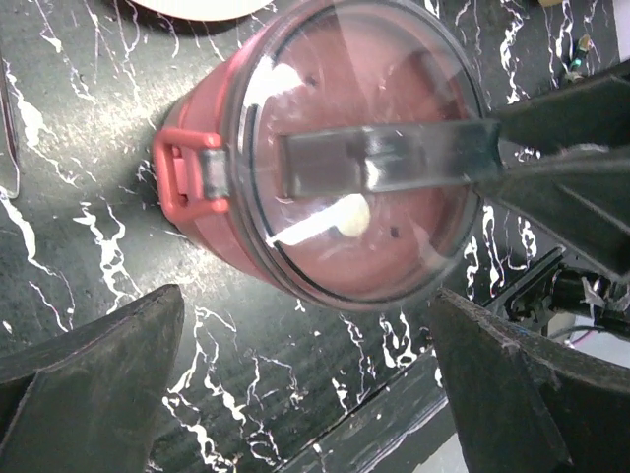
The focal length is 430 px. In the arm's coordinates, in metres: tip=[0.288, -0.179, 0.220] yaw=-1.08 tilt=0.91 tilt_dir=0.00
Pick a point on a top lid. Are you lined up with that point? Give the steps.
Top lid: at (354, 94)
Where the gripper would land if lowered vertically: (268, 277)
Offset right in the picture ≈ 0.041 m
Offset up in the picture ≈ 0.078 m
Picture right, in the arm's axes = (cos(yaw), sin(yaw)) = (cos(-1.08), sin(-1.08)) = (0.471, -0.882)
Picture up, in the arm's axes = (-sin(yaw), cos(yaw)) = (0.882, 0.471)
Move = offset right · picture right + offset up · picture up = 0.041 · (0.471, -0.882) + 0.078 · (0.882, 0.471) = (0.088, 0.001) m
Goal = tip + move = (0.288, -0.179) + (0.088, 0.001) = (0.376, -0.178) m
Distance to move = √(0.088² + 0.001²) = 0.088 m
Lined up (within 0.02 m)? 0.088 ≥ 0.02, so no
